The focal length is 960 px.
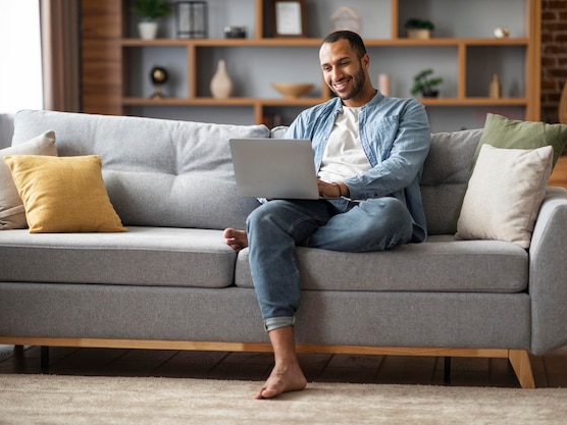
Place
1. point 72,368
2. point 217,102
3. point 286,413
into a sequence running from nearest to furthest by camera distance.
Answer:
point 286,413 < point 72,368 < point 217,102

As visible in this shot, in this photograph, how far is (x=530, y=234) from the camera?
117 inches

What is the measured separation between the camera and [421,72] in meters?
6.26

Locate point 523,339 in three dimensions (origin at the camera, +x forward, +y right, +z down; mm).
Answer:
(2851, 711, 378)

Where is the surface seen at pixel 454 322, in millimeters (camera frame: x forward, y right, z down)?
(2875, 511, 329)

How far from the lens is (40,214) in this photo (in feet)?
10.6

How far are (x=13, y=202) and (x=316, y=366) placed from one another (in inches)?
47.6

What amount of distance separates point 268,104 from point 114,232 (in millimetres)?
3123

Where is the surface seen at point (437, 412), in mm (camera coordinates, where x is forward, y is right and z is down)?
(2600, 418, 541)

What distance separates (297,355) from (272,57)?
3.52 metres

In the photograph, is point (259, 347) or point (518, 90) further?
point (518, 90)

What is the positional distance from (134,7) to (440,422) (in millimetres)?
4523

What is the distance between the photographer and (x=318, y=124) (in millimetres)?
3379

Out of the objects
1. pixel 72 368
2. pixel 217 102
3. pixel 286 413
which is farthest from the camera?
pixel 217 102

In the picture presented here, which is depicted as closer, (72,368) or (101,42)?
(72,368)

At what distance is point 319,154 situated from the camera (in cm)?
331

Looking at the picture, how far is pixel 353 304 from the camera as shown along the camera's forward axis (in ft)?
9.49

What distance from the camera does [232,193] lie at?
3.51 meters

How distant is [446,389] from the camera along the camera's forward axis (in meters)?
2.84

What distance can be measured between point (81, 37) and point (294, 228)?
12.5ft

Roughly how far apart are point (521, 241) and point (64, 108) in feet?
12.1

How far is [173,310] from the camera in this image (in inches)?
117

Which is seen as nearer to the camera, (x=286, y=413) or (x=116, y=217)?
(x=286, y=413)
